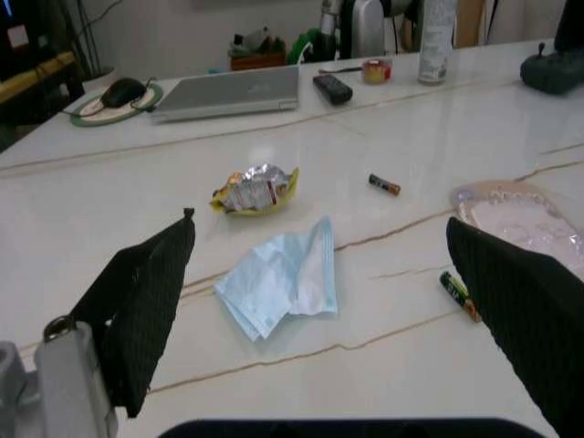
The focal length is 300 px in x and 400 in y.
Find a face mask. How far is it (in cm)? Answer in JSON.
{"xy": [280, 286], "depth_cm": 28.7}
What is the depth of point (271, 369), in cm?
25.8
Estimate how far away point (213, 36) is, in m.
2.341
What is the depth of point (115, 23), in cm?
228.7
